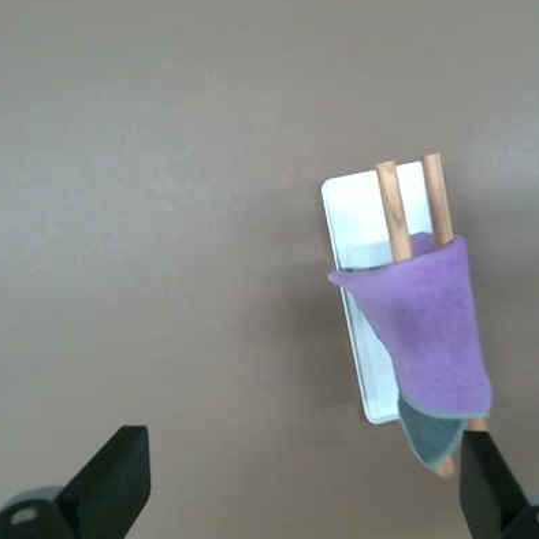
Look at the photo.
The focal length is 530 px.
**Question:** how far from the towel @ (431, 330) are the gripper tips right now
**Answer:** I estimate 24 centimetres.

